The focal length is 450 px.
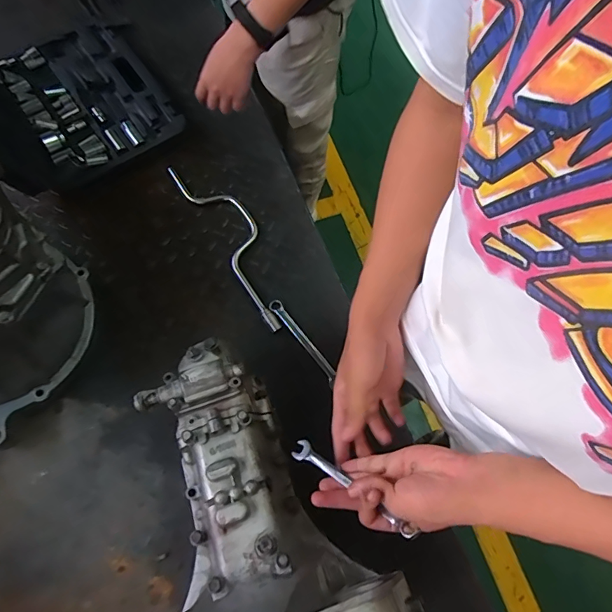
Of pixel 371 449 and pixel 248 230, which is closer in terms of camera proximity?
pixel 371 449

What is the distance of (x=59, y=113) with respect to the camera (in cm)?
87.2

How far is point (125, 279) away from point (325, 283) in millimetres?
360

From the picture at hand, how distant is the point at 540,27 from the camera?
22.4 cm

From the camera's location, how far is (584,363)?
0.914 ft

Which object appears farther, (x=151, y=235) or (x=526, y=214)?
(x=151, y=235)

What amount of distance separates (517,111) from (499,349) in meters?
0.177

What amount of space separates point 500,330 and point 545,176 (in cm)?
13.1

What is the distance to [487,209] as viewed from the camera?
0.303 meters

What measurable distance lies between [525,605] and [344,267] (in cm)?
111.0

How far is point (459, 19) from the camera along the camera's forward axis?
32.5 centimetres

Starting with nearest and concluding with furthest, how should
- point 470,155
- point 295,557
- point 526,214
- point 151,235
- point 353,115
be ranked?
point 526,214 → point 470,155 → point 295,557 → point 151,235 → point 353,115

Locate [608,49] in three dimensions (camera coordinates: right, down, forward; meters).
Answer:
(0.133, -0.113, 0.198)

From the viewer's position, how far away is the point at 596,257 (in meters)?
0.249

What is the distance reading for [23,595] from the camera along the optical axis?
0.629 metres

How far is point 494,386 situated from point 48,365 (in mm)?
621

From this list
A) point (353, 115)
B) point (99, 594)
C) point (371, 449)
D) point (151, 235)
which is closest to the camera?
point (371, 449)

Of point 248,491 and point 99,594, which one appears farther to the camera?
point 99,594

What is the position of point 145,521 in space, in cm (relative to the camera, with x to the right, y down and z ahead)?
(-23.7, 31.9, 66.6)

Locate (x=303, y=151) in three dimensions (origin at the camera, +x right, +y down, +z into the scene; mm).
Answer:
(-6, -402, 1171)

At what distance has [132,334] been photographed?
0.766 metres

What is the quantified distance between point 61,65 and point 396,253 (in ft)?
2.747

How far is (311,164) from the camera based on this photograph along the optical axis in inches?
49.19
